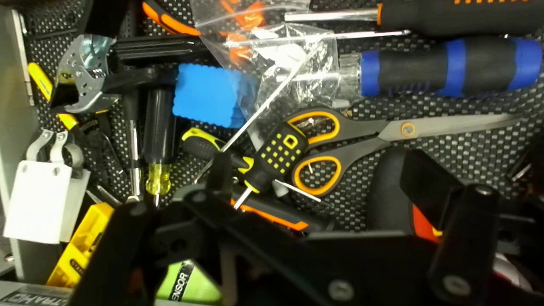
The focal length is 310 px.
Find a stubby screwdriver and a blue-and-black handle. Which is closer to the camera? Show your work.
Stubby screwdriver: pixel (279, 155), depth ≈ 29.1 cm
Blue-and-black handle: pixel (425, 68), depth ≈ 26.2 cm
Depths: 26.2 < 29.1
Closer: blue-and-black handle
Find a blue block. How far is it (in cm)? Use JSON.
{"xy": [208, 93], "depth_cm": 29.7}
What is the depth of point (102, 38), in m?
0.32
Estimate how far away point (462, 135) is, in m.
0.30
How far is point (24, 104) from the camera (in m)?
0.35
